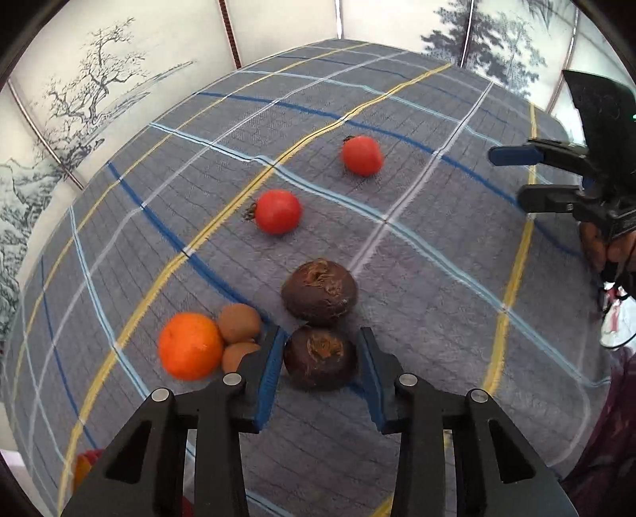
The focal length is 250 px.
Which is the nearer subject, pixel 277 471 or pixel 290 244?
pixel 277 471

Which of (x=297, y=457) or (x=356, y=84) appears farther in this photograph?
(x=356, y=84)

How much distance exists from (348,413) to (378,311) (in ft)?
0.206

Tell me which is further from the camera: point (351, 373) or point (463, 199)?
point (463, 199)

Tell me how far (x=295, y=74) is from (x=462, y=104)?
273mm

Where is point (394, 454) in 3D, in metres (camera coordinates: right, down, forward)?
(0.043, 0.105, 0.104)

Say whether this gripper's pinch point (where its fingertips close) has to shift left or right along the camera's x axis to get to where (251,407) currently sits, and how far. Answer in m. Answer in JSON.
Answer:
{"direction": "left", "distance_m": 0.021}

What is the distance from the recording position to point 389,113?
0.238 meters

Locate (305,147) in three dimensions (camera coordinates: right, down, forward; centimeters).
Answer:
(-1.3, -11.6, 21.3)

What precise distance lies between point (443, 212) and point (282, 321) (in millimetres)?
143

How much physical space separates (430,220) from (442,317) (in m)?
0.074

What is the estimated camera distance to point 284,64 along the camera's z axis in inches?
13.94

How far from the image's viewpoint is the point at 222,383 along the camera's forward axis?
2.83 inches

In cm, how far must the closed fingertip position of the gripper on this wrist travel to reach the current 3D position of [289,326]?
2.1

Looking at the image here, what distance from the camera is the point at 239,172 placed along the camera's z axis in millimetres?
206

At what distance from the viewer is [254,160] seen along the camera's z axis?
21.1 cm

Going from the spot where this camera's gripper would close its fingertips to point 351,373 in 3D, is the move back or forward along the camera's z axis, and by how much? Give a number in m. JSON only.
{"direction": "back", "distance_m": 0.021}

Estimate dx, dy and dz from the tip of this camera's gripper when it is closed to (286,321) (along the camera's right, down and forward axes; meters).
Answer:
(-0.019, -0.003, 0.013)

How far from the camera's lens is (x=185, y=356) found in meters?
0.110

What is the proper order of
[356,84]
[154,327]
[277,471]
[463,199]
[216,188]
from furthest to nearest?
[356,84] > [216,188] > [463,199] > [154,327] > [277,471]

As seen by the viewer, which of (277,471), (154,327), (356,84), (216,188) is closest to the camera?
(277,471)

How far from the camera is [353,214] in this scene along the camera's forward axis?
0.570 ft

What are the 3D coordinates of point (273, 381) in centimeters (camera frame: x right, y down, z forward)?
(-1.8, 4.4, 8.8)

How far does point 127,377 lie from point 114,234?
153 mm

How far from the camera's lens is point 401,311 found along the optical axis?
141mm

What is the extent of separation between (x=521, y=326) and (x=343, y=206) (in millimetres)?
163

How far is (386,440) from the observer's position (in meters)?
0.109
